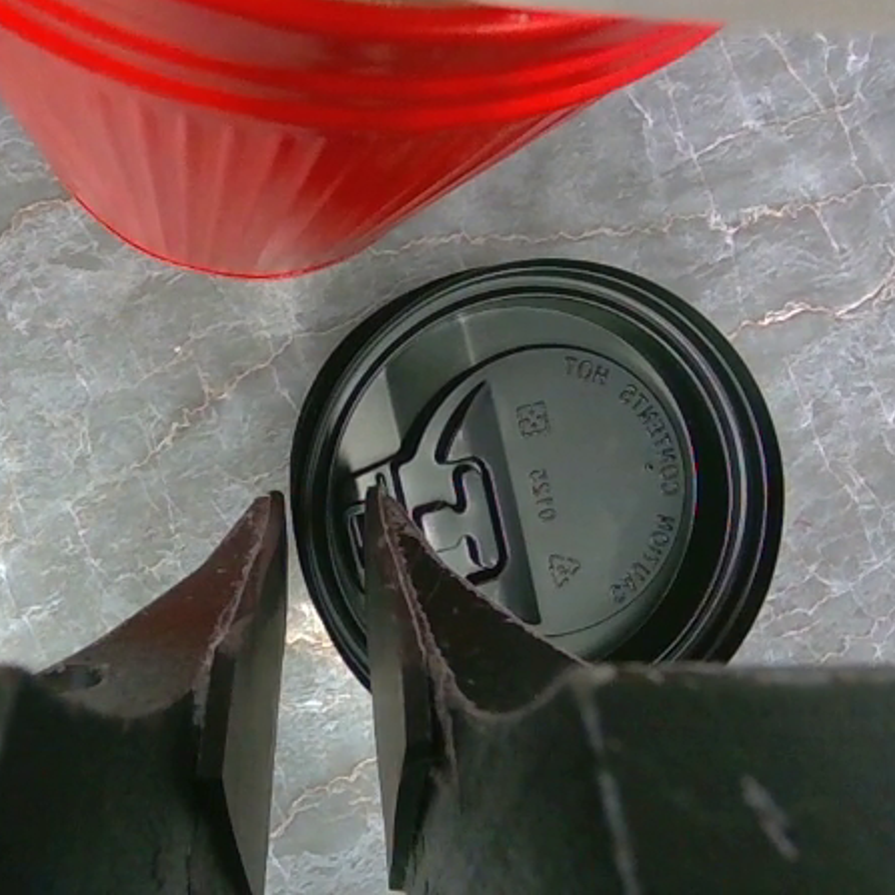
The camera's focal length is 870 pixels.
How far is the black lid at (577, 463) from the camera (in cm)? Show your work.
Real size ≈ 9.5 cm
Edges: (291, 481), (778, 451)
Size in pixels = sqrt((778 - 291)^2 + (481 - 451)^2) = 488 px
Distance = focal length * real size / size in pixels = 870 * 9.5 / 488 = 16.9 cm
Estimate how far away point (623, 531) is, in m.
0.17
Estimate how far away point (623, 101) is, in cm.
21.8
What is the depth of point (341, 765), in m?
0.22
